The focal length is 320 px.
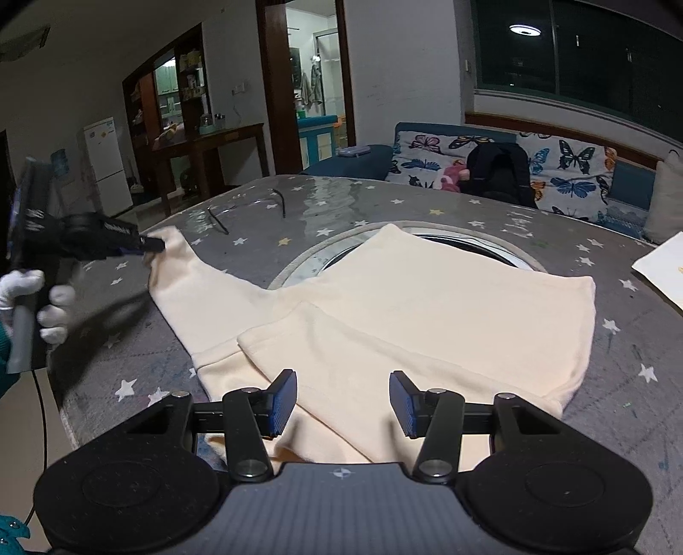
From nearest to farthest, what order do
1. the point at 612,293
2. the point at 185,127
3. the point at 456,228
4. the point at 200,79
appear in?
the point at 612,293
the point at 456,228
the point at 200,79
the point at 185,127

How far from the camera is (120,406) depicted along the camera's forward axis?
0.21m

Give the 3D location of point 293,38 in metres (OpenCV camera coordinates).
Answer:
(-0.613, -3.269, 2.922)

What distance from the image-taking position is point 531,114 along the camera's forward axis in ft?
5.68

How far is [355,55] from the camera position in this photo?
1758mm

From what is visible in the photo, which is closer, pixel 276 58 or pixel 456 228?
pixel 456 228

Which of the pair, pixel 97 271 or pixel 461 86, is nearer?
pixel 97 271

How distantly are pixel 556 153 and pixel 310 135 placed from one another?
2576 mm

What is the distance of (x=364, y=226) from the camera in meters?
0.46

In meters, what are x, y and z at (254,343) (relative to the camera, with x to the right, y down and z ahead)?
(-0.069, 0.034, 0.239)

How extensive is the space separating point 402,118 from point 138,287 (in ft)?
6.77

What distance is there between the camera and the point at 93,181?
3.11 metres

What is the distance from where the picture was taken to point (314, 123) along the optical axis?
311.2 cm

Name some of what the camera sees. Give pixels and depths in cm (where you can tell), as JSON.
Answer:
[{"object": "cream garment", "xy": [427, 308], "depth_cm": 28.6}, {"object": "grey star-patterned table cover", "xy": [619, 384]}]

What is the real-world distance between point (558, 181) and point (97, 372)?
6.198ft

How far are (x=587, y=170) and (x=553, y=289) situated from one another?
156.7 cm

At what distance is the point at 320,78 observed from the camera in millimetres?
3513

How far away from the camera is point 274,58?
2140mm
